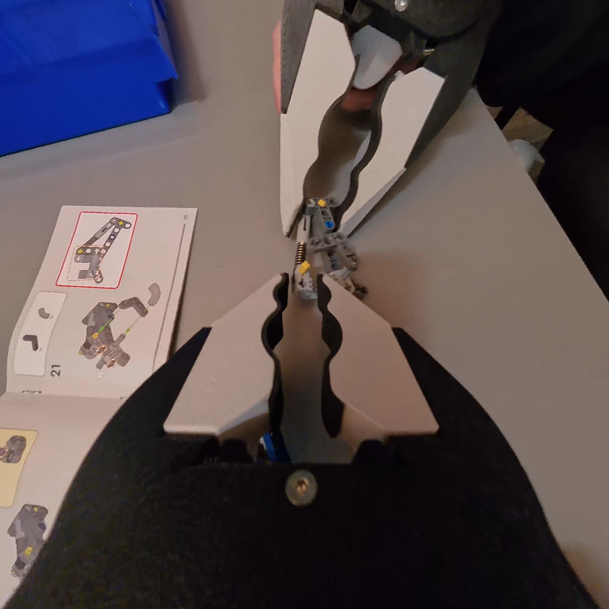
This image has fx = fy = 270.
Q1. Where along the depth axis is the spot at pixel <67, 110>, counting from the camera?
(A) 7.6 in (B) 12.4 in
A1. (A)

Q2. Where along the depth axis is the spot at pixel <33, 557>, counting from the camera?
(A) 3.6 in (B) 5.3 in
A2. (B)

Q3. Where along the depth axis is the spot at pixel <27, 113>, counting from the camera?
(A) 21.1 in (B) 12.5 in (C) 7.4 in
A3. (C)

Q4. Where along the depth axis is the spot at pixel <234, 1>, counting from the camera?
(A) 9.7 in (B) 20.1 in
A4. (A)

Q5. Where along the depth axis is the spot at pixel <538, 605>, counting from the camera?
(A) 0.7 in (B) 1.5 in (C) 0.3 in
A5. (B)

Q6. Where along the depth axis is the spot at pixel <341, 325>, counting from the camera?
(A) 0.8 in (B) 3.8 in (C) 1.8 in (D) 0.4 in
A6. (B)

